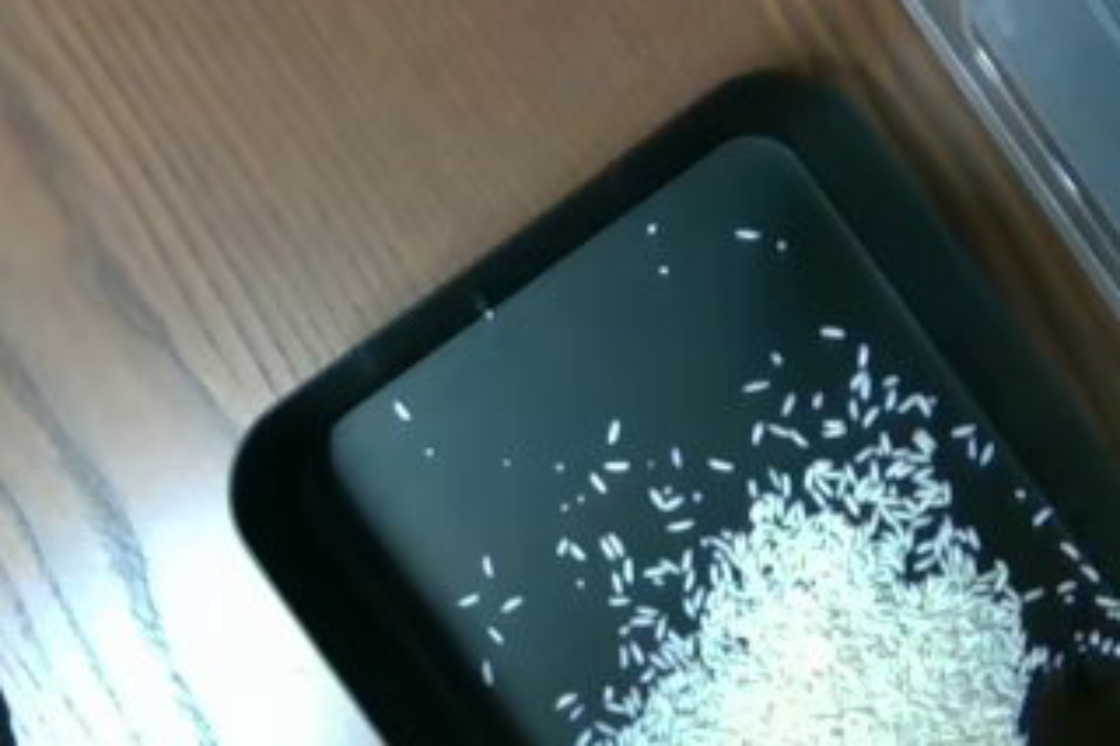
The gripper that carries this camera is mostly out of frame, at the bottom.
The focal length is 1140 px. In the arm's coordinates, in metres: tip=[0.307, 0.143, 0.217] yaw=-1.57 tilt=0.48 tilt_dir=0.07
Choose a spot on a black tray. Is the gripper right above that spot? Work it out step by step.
Black tray: pixel (418, 467)
Where the gripper would land: (531, 458)
Offset right in the picture ≈ -0.032 m
Offset up in the picture ≈ -0.003 m
Picture right, in the arm's axes = (cos(yaw), sin(yaw)) = (cos(-1.57), sin(-1.57)) = (0.001, -1.000)
Picture up, in the arm's axes = (-sin(yaw), cos(yaw)) = (1.000, 0.001)
Move = offset right · picture right + offset up · picture up = -0.032 · (0.001, -1.000) + (-0.003) · (1.000, 0.001) = (-0.003, 0.032) m
Target = tip + move = (0.307, 0.143) + (-0.003, 0.032) = (0.304, 0.175) m
Distance to move = √((-0.003)² + 0.032²) = 0.032 m
Lined up (within 0.02 m)? 0.032 ≥ 0.02, so no
